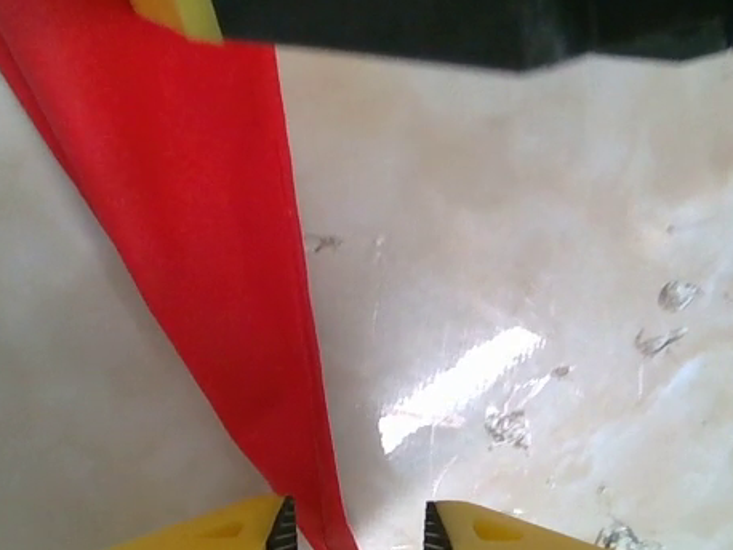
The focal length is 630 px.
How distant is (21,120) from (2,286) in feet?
0.084

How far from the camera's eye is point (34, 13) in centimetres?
9.3

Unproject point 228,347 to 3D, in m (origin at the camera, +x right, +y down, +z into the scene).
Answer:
(-0.024, 0.012, 0.107)

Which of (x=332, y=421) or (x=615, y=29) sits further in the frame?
(x=332, y=421)

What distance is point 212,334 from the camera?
4.15 inches

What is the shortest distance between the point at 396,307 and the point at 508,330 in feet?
0.078

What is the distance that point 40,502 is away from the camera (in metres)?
0.099

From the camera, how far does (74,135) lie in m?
0.096

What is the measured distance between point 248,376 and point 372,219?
0.035 meters

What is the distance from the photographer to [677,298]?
0.438ft

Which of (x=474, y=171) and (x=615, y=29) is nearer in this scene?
(x=615, y=29)

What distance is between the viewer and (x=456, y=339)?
0.119 m

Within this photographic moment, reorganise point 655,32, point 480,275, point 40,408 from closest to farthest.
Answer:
point 655,32 → point 40,408 → point 480,275

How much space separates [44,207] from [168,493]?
2.02 inches

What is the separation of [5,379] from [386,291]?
0.210 feet

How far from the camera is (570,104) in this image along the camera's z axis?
0.122 metres

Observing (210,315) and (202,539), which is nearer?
(202,539)

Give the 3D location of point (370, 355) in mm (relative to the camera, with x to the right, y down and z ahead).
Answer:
(1, 15, 114)

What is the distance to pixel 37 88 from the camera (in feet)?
0.310

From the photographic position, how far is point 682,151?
131 millimetres

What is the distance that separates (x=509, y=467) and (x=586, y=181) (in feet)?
0.192

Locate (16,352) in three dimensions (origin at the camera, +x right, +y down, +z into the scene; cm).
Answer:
(-5.5, 1.2, 9.7)

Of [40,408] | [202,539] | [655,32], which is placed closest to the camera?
[655,32]
